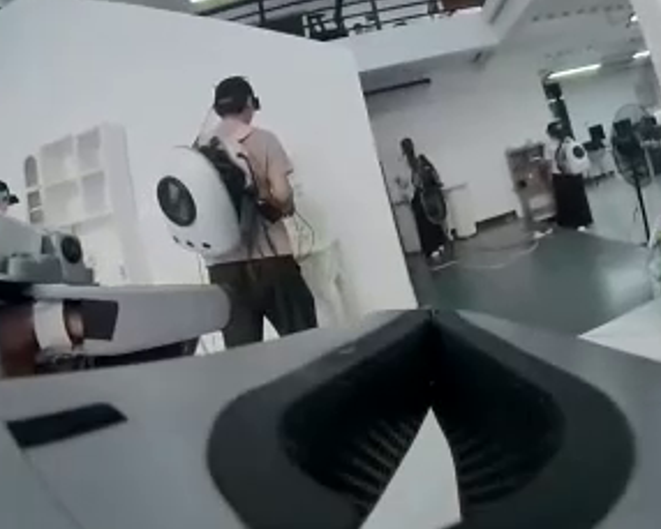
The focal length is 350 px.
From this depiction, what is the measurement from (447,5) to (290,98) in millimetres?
2878

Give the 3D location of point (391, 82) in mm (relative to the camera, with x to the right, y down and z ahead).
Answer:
(762, -2500, 4364)

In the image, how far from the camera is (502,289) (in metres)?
2.57

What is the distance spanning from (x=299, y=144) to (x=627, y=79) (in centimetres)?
609.5

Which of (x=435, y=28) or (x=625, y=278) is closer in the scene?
(x=625, y=278)

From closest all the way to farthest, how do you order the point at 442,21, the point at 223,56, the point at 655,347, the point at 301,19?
the point at 655,347, the point at 223,56, the point at 442,21, the point at 301,19

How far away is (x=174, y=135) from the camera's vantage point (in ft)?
8.26

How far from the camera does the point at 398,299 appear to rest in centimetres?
255.0

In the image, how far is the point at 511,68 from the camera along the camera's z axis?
4.04m

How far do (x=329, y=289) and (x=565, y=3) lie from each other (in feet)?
12.90

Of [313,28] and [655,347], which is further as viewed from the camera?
[313,28]

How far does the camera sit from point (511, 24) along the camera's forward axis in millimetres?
2652

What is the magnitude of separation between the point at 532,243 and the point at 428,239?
1236 mm

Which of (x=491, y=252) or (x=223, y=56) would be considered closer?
(x=223, y=56)

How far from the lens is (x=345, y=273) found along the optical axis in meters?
2.55

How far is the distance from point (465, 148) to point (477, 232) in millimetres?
1205

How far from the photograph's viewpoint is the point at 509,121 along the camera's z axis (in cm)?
425.1

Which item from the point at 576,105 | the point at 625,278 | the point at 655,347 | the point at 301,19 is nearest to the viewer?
the point at 655,347

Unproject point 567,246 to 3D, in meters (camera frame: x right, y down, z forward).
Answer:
(2.176, -0.045, 2.843)

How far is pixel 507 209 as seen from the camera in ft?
14.98

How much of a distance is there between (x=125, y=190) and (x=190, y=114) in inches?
29.92

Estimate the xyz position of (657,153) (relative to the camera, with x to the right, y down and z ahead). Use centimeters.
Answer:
(542.6, -147.7, 401.9)

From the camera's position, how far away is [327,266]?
7.474ft
